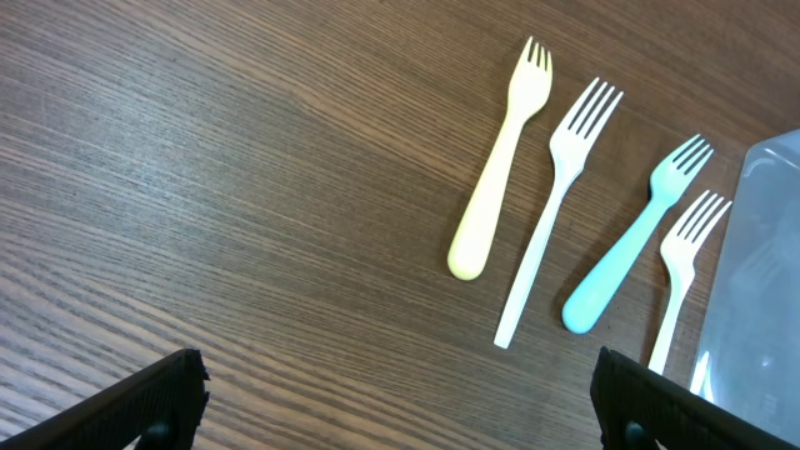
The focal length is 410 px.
Does the left side of the frame lie nearer to the yellow plastic fork located at (531,79) than the right side does?
Answer: No.
Rejecting the object shown higher in the frame, which of the yellow plastic fork located at (531,79) or the slim white fork located at (688,235) would be chosen?
Answer: The slim white fork.
If this photo were cut into a left photo and a right photo, which one, left or right, would the slim white fork located at (688,235) mostly be missing from?
Answer: Left.
If x-coordinates increased from the right edge toward the left edge, would the yellow plastic fork located at (531,79) have a higher x-coordinate than the slim white fork located at (688,235)?
Answer: Yes.
